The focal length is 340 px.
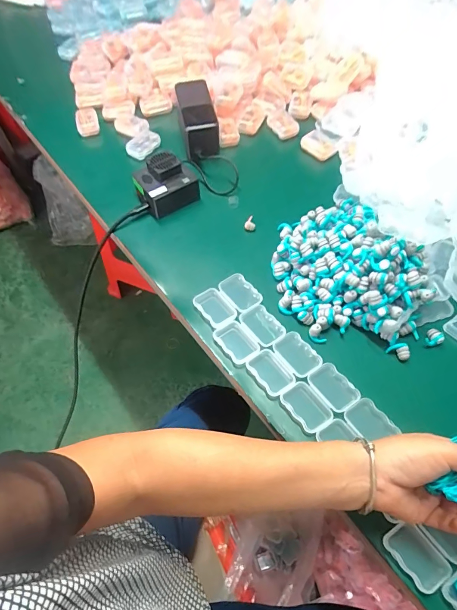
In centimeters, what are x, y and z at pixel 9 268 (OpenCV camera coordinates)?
(-98.1, -12.9, 155.1)

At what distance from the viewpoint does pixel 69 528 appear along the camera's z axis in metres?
0.19

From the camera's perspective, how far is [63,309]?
4.536 feet

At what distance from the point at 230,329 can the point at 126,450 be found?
0.698 feet

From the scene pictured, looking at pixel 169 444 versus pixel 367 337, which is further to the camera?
pixel 367 337

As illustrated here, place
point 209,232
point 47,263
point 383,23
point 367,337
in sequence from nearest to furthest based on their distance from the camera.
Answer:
point 367,337 → point 209,232 → point 383,23 → point 47,263

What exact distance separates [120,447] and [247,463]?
106 mm

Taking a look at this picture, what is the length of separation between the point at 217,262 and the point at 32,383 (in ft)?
3.42

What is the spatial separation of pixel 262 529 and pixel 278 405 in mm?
510

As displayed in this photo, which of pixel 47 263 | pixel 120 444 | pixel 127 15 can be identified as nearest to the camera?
pixel 120 444

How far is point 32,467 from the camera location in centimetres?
20.3

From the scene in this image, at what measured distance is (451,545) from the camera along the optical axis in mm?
277

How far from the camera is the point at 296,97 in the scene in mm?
692

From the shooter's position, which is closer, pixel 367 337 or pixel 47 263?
pixel 367 337

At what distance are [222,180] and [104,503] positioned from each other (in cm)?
49.3

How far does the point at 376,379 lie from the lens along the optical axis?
40.4 centimetres

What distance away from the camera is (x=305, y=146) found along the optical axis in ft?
2.06

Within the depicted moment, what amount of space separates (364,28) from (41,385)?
1.27 metres

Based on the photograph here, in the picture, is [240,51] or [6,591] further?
[240,51]

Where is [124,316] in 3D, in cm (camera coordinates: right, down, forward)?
(-41.8, 7.3, 135.8)

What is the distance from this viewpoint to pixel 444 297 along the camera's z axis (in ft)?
1.43

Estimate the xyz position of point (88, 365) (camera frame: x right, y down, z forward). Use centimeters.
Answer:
(-50.9, 23.3, 118.1)

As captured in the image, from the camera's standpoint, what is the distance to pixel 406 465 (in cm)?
24.5
